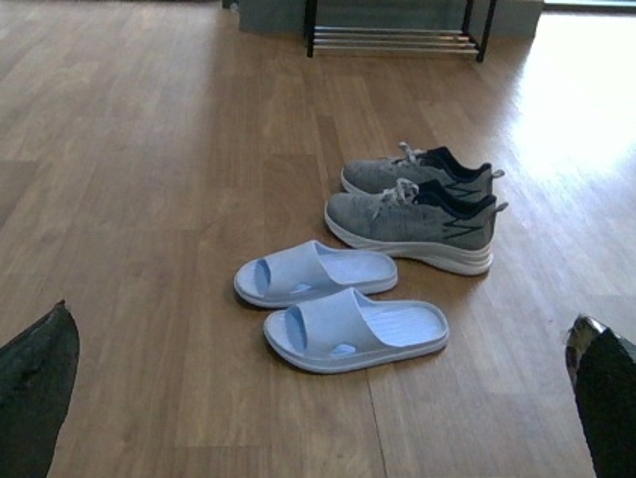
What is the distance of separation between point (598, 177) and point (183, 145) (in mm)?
772

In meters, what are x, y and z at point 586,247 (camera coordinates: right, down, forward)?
(0.408, 0.011, 0.959)

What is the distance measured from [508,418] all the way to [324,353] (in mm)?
213

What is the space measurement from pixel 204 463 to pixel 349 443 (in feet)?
0.493

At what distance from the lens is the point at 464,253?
0.879m

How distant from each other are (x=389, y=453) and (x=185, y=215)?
49.0 cm

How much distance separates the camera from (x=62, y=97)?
51.14 inches

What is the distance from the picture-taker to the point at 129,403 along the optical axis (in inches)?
25.68

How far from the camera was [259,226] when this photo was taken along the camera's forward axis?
93.6cm

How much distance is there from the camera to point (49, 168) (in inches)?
41.07

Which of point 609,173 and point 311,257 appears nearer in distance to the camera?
point 311,257

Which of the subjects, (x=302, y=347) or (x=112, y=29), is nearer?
(x=302, y=347)

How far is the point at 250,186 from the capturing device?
1.030 meters

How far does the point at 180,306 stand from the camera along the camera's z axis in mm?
777

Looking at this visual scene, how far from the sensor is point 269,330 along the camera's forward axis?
738 millimetres

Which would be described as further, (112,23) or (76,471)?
(112,23)

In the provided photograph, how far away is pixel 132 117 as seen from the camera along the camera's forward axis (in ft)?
4.054

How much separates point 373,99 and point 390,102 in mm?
38

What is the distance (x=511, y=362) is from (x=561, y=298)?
157mm

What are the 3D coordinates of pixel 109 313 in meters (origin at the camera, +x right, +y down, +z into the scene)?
(-0.265, 0.095, 0.753)

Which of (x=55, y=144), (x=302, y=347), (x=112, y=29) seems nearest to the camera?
(x=302, y=347)

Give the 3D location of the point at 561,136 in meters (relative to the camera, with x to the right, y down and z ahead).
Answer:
(0.497, -0.211, 1.270)

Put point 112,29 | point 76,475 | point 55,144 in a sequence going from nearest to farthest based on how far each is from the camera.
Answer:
point 76,475
point 55,144
point 112,29
